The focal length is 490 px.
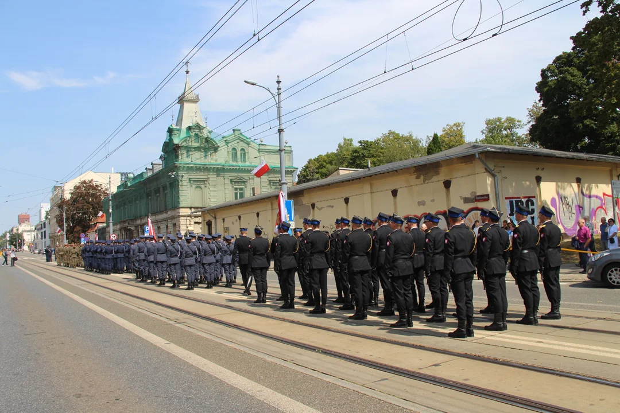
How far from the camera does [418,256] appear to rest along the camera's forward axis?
8.91 m

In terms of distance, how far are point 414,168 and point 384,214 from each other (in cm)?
1332

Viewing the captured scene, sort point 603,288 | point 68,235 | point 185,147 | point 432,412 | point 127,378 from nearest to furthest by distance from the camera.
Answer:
1. point 432,412
2. point 127,378
3. point 603,288
4. point 185,147
5. point 68,235

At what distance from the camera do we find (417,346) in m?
6.65

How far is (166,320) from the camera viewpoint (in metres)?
9.88

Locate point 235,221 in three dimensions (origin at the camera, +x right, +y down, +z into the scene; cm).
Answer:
(-598, 118, 3912)

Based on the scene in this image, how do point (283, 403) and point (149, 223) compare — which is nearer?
point (283, 403)

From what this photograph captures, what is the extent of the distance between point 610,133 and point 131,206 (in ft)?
193

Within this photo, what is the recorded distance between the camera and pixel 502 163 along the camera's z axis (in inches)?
785

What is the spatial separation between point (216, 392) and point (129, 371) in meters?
1.63

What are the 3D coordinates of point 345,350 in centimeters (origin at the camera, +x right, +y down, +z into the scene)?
(49, 198, 670)

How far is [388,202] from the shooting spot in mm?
24297

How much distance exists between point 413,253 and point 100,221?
219ft

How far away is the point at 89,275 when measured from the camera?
27.3 m

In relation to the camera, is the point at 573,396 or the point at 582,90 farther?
the point at 582,90

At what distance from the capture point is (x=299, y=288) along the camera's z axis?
1501cm

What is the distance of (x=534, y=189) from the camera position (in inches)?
821

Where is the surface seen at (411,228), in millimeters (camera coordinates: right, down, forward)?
(1844, 400, 8805)

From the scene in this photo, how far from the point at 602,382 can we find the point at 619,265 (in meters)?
8.18

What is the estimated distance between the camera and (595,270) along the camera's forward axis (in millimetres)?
12016

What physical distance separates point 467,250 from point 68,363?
589 cm

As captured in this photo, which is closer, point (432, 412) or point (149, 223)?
point (432, 412)

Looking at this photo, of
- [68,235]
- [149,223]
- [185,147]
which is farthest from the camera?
[68,235]
